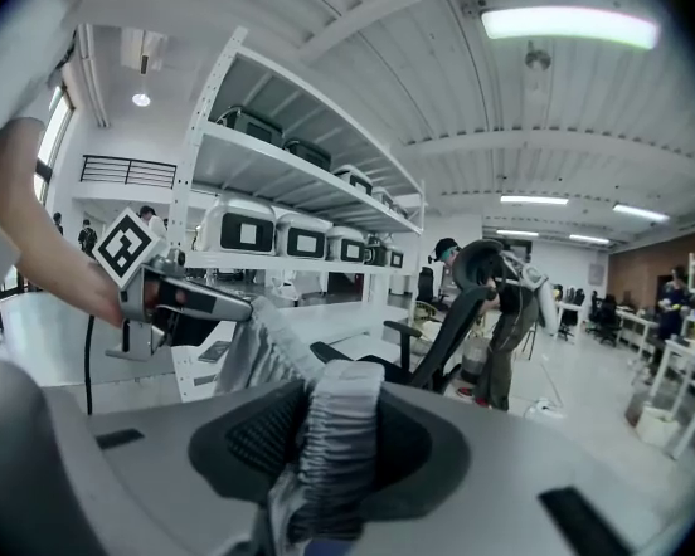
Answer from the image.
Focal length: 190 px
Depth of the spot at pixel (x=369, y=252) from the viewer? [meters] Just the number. 1.453
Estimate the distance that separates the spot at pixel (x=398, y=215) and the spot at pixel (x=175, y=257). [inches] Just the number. 58.4
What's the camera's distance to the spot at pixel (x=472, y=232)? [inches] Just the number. 181.0
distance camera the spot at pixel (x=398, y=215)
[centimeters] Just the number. 145.0
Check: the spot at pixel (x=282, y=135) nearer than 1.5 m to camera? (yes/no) Yes
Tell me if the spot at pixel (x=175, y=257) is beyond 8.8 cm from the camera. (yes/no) Yes
